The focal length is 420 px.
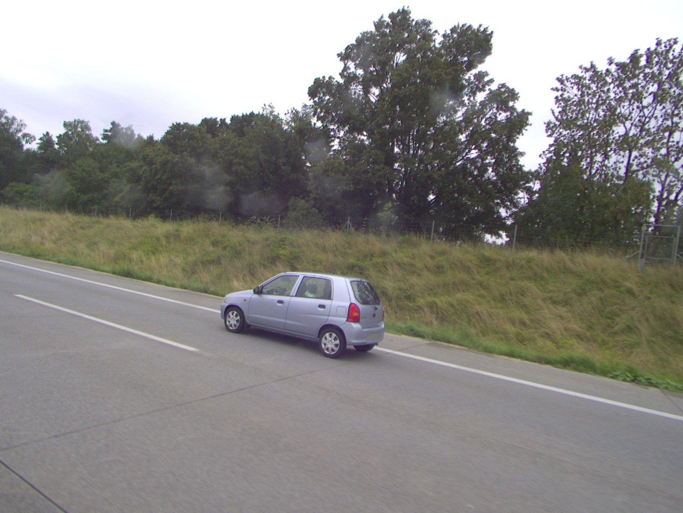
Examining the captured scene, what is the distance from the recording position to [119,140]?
55.3 metres

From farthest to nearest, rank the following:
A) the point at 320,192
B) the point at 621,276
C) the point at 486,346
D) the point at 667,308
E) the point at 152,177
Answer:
1. the point at 152,177
2. the point at 320,192
3. the point at 621,276
4. the point at 667,308
5. the point at 486,346

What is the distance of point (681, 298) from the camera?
1478 centimetres

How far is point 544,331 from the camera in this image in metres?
14.6

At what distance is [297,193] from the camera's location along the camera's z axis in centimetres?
4665

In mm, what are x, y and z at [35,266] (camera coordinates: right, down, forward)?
(-13080, 430, 17413)

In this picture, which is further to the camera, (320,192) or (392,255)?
(320,192)

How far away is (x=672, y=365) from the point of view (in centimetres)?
1261

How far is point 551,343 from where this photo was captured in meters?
13.3

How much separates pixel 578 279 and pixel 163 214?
3494 cm

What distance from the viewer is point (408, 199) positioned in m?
27.6

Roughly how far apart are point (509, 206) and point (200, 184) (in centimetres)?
2683

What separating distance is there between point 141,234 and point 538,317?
25.0 meters

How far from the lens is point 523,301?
16233 millimetres

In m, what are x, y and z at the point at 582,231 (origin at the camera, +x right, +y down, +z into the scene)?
(17.21, -1.71, 31.05)

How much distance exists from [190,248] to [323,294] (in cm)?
1953

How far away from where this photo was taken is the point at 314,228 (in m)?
29.8

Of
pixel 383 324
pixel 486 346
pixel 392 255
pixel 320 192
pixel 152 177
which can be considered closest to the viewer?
pixel 383 324

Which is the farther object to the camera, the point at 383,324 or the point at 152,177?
the point at 152,177

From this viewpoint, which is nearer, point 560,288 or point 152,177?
point 560,288

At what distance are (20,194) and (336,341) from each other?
3020 inches

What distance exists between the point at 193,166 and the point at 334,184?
18.8m

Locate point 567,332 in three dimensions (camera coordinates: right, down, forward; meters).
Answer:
(7.53, 2.45, 14.37)
